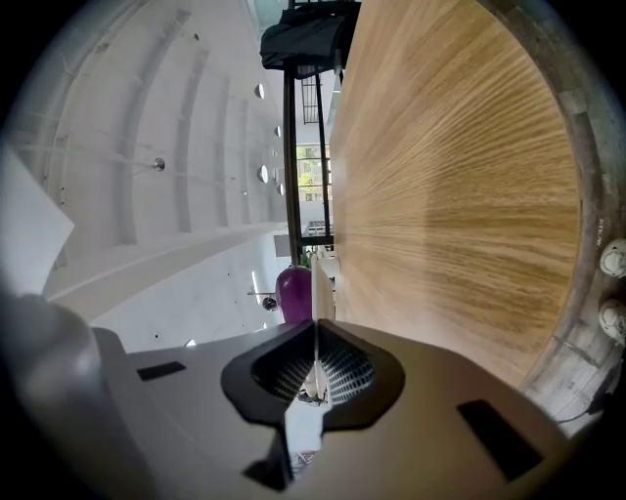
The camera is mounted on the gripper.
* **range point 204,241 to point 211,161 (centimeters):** 329
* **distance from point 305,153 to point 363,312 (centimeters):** 738
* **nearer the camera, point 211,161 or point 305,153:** point 211,161
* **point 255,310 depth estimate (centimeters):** 568
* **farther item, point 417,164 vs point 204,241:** point 204,241
